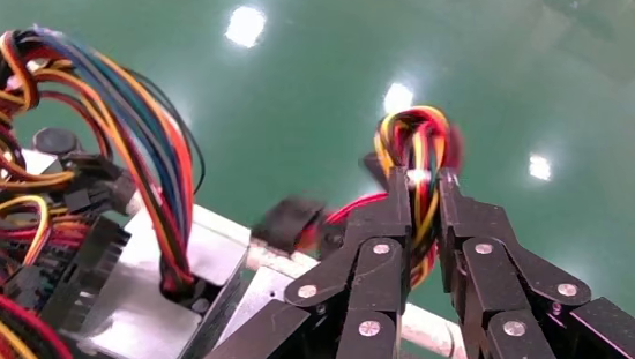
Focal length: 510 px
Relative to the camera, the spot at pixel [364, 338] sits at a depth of 8.6 centimeters.
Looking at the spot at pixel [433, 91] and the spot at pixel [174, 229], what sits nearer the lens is the spot at pixel [174, 229].
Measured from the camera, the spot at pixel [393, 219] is 12.6 centimeters away.
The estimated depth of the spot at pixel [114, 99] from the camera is 20.9 centimeters.
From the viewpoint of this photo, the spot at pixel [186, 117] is 167.5 centimeters away.
